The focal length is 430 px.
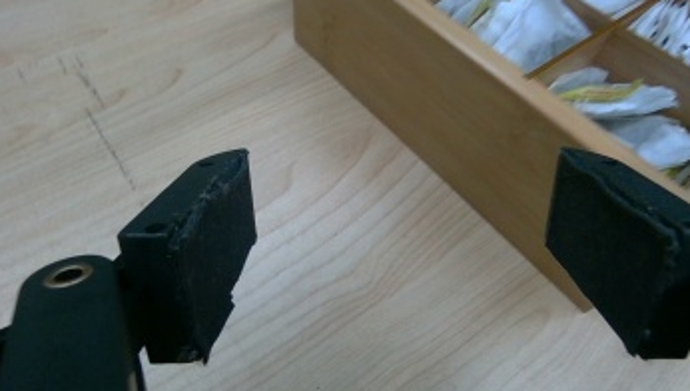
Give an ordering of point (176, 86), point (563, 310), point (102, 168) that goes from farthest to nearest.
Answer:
1. point (176, 86)
2. point (102, 168)
3. point (563, 310)

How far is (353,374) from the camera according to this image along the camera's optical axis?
0.171m

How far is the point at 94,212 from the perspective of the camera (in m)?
0.203

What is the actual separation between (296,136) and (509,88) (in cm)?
11.6

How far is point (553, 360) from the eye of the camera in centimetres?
17.8

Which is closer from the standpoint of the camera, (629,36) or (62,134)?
(629,36)

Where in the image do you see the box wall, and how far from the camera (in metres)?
(429, 76), 0.193 metres

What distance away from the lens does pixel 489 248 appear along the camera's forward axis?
20.4 centimetres

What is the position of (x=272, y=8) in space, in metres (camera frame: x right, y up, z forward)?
(-0.049, 0.127, 0.296)

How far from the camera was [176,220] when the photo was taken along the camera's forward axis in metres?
0.073

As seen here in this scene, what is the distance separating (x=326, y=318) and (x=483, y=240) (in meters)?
0.084

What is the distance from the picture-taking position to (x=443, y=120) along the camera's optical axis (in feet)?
0.655

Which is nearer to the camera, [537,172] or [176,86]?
[537,172]

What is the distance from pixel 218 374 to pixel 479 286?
11.5 cm

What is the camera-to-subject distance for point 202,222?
0.077 meters

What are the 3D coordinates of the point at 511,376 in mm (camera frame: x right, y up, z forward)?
(68, -74, 173)

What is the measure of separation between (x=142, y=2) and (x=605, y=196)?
0.306 meters

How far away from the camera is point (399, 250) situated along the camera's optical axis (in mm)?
201
